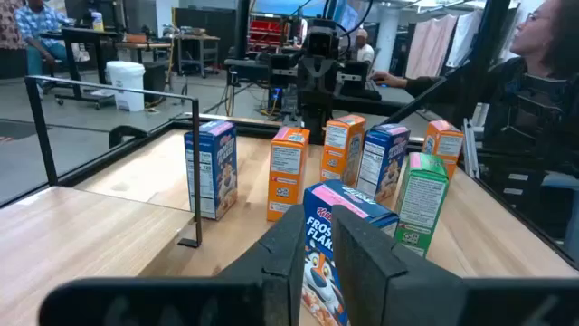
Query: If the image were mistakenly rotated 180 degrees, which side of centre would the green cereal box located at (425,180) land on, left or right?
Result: left
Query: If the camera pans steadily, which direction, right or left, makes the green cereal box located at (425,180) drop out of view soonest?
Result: left
